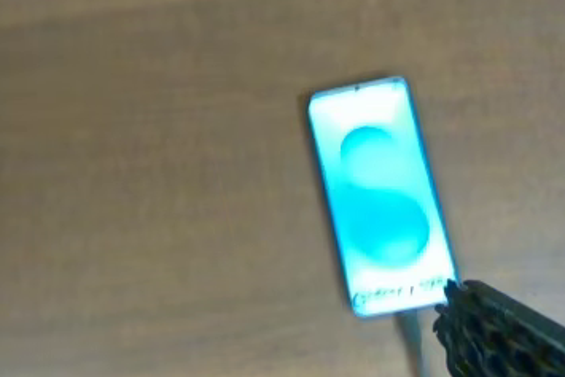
What's the camera's distance to the phone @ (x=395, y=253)?
A. 149.1 centimeters
B. 17.5 centimeters
C. 73.0 centimeters
D. 35.8 centimeters
Answer:
D. 35.8 centimeters
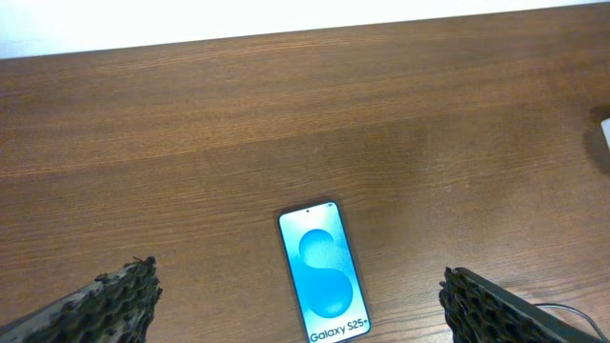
What's the camera's distance to the phone?
A. 36.4 centimeters
B. 23.6 centimeters
Answer:
A. 36.4 centimeters
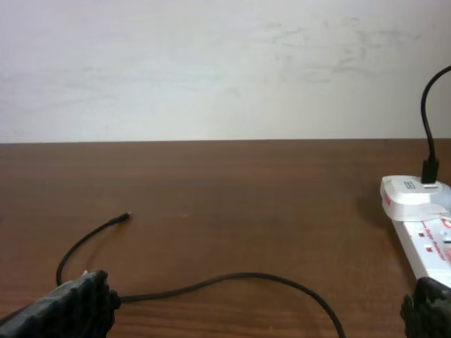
What's the camera's distance to the white adapter @ (x=444, y=256)?
A. 30.1 centimeters
B. 143.5 centimeters
C. 65.8 centimeters
D. 13.8 centimeters
Answer:
A. 30.1 centimeters
